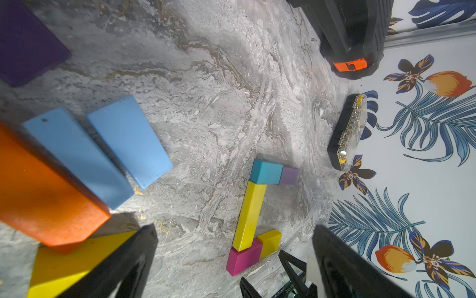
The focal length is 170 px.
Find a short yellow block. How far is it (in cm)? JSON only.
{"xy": [270, 238], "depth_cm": 28.1}
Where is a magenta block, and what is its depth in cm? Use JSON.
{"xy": [243, 259], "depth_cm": 23.6}
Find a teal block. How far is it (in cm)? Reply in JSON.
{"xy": [266, 171], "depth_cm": 23.7}
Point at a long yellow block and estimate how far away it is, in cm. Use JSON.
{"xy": [255, 189], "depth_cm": 22.7}
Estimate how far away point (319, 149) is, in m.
0.404
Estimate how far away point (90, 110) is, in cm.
10.9
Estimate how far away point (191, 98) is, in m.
0.156
